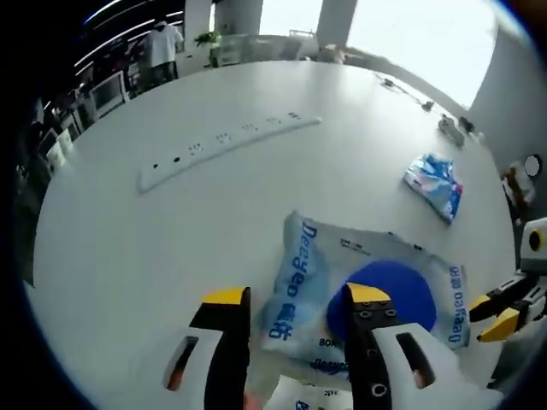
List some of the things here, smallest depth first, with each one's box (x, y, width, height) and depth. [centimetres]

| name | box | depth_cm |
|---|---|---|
| white wet wipes package | [259, 212, 211, 167] | 13.2 |
| white power strip | [138, 112, 183, 81] | 18.2 |
| blue plastic packet | [403, 154, 59, 70] | 19.5 |

